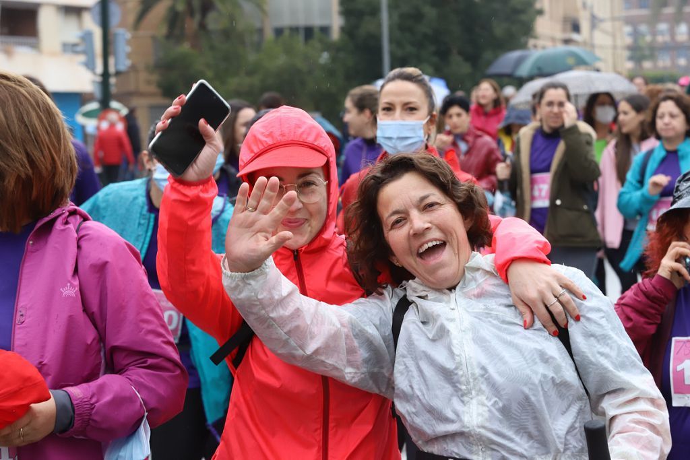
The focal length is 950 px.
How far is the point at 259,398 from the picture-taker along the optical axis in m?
2.96

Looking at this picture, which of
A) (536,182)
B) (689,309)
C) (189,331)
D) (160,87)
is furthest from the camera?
(160,87)

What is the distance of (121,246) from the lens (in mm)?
2797

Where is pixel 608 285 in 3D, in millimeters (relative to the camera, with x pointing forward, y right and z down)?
(12031, 3340, 701)

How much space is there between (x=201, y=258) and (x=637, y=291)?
179cm

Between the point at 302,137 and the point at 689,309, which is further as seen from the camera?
the point at 689,309

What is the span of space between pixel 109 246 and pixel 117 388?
1.35 feet

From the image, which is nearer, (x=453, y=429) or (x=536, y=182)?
(x=453, y=429)

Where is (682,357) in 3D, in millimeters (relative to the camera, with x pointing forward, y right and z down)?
(3547, 1262, 477)

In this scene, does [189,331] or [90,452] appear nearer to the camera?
[90,452]

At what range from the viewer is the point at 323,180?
3.14 m

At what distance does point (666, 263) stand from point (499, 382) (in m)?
1.30

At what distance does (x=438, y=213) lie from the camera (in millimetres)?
2865

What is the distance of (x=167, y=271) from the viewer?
2.80 meters

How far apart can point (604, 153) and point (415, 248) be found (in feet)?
22.3

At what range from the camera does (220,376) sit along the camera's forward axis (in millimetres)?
4496

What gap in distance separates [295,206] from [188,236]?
42cm

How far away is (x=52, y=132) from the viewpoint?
8.97ft

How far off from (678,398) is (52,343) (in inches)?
89.0

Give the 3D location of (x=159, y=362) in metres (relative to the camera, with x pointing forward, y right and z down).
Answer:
(2.79, -0.55, 0.39)

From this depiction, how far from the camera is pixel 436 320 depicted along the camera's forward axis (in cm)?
276

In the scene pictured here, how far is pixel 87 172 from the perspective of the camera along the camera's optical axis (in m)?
6.07

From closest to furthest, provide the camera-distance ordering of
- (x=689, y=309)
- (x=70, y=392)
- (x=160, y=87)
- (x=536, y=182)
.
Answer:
(x=70, y=392) → (x=689, y=309) → (x=536, y=182) → (x=160, y=87)
